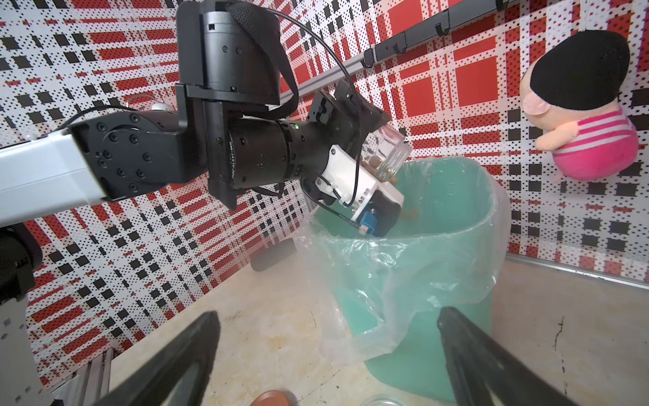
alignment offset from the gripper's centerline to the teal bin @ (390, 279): right: 0.057 meters and down: 0.065 meters
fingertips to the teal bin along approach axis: 0.092 meters
